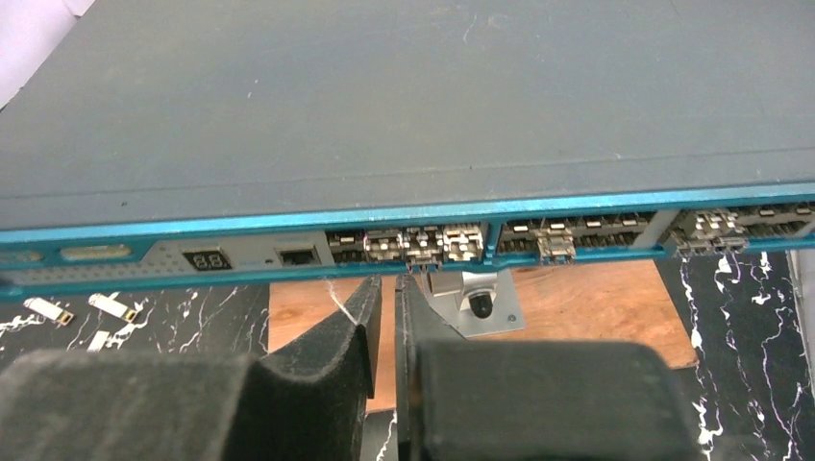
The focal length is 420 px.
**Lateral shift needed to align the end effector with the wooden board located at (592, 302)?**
Right: 212 mm

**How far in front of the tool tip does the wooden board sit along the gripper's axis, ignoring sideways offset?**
151 mm

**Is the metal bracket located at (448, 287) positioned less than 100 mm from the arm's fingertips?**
No

